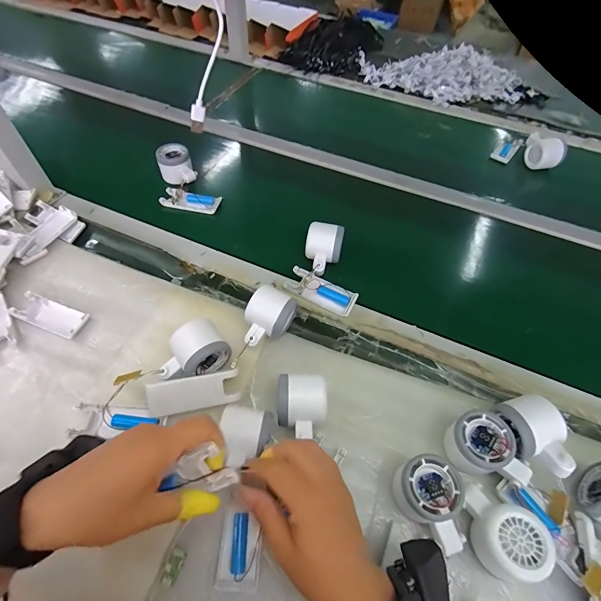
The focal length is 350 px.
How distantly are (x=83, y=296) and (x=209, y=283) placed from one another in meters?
0.18

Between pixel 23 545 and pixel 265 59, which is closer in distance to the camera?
pixel 23 545

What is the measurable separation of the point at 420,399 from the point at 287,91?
2.897ft

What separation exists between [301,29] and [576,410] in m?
1.15

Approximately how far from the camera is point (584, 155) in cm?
78.0

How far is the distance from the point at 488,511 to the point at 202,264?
18.75 inches

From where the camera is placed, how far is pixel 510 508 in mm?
325

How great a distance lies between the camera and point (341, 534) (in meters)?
0.28

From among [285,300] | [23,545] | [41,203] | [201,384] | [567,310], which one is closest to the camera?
[23,545]

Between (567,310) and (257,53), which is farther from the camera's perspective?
(257,53)

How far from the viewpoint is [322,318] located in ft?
1.66

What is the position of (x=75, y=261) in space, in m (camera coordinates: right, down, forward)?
(-0.350, -0.060, 0.542)

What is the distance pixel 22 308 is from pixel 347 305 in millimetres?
447

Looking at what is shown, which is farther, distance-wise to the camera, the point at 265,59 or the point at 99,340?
the point at 265,59

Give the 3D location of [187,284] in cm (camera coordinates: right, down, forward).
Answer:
(-17.0, -2.4, 52.5)

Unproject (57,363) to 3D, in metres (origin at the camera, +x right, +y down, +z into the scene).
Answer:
(-0.307, 0.079, 0.441)

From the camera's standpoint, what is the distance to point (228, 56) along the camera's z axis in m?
1.01

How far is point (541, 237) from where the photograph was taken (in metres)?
0.69

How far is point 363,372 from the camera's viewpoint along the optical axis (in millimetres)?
447

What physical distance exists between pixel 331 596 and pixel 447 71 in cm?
107.5

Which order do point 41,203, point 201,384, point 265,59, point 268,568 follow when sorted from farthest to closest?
point 265,59
point 41,203
point 201,384
point 268,568

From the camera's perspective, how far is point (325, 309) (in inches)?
20.18

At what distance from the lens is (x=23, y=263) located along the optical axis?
0.52 m
